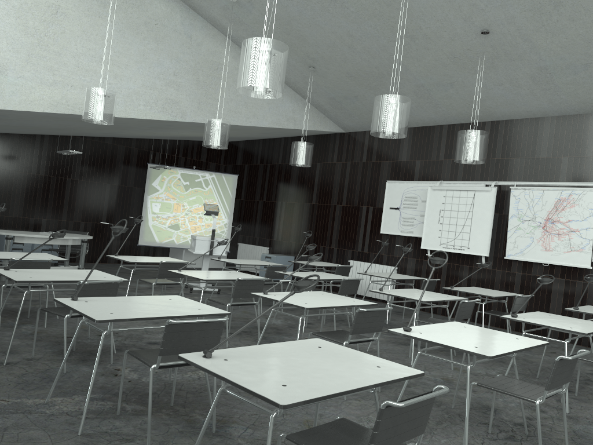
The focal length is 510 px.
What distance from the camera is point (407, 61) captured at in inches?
293

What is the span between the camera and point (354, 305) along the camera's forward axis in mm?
4292

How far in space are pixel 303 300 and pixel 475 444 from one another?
1659mm

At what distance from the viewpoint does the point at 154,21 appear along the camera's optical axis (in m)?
7.50

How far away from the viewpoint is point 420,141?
30.2ft

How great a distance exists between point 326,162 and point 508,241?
424cm

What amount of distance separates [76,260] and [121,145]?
105 inches

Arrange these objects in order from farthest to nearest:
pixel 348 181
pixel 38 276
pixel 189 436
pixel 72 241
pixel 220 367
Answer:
pixel 348 181 > pixel 72 241 > pixel 38 276 > pixel 189 436 > pixel 220 367

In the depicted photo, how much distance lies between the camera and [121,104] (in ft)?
23.6

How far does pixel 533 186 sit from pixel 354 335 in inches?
191

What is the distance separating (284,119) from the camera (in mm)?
9327

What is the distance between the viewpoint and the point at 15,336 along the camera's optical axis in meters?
4.69

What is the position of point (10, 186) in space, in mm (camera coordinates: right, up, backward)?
(-5513, 687, -9907)

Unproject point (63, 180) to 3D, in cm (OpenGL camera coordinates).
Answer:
(-480, 87, -1058)

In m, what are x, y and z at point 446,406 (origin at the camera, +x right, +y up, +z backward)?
(1.16, -1.42, -3.97)

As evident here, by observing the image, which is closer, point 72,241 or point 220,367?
point 220,367

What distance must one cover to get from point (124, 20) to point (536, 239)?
667 cm

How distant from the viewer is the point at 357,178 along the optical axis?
33.3 ft

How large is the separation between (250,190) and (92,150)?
3.66 metres

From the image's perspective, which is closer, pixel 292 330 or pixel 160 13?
pixel 292 330

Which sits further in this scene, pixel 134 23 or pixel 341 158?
pixel 341 158

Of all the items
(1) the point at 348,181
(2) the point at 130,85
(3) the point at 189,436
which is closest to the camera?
(3) the point at 189,436

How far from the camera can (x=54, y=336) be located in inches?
191
